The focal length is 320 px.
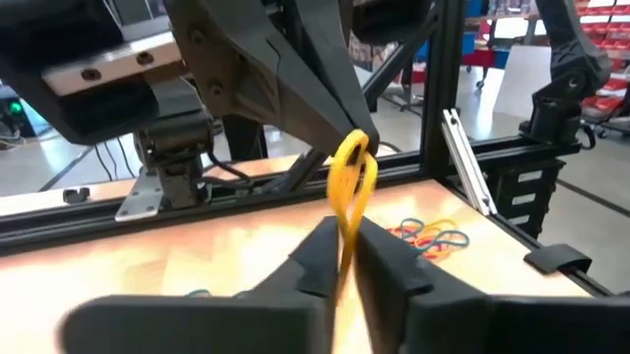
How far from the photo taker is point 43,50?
113mm

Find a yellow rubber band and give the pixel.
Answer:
(351,179)

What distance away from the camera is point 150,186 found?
45.7cm

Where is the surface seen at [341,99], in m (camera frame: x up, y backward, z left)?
(0.026, -0.103, -0.008)

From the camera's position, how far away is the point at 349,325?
0.859 ft

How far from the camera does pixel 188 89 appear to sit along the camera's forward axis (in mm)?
370

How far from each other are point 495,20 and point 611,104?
1457 millimetres

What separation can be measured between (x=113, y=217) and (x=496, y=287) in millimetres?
436

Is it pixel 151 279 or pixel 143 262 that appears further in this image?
pixel 143 262

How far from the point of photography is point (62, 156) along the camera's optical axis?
10.080 feet

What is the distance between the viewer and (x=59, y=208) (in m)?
0.43

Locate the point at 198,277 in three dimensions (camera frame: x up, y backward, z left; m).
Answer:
(-0.099, -0.322, 0.121)

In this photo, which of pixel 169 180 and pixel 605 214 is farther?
pixel 605 214

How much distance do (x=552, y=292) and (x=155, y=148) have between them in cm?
42.5

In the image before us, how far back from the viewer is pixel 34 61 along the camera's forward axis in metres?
0.11

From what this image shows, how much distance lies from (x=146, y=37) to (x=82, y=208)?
403 mm

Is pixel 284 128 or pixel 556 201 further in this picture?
pixel 556 201

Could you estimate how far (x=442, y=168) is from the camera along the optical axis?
46.9 centimetres
